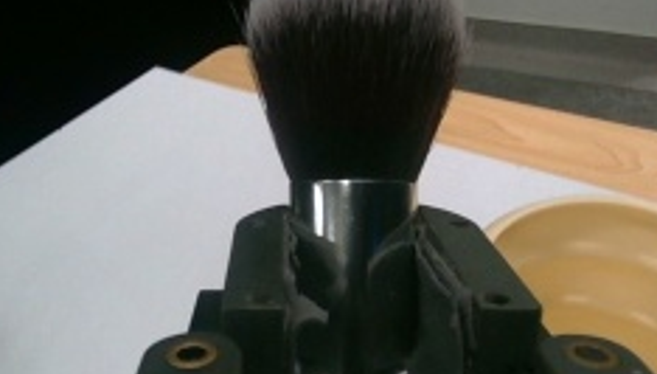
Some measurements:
Okay, point x=546, y=313 versus point x=495, y=215: which one's closer to the camera? Answer: point x=546, y=313
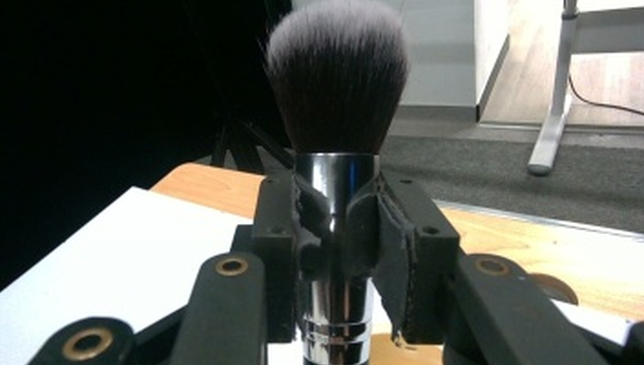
Okay, point x=112, y=312 versus the makeup brush near x=336, y=70: which one's closer to the camera? Answer: the makeup brush near x=336, y=70
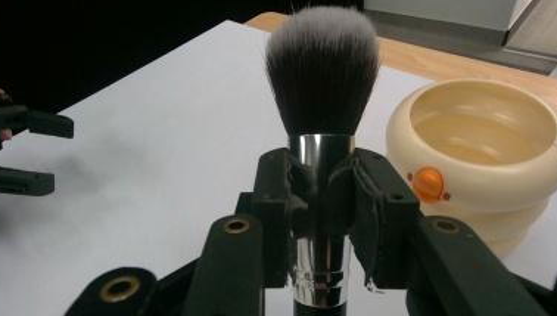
Okay, the makeup brush near x=320, y=133 versus the orange button near x=426, y=185: which one's closer to the camera? Answer: the makeup brush
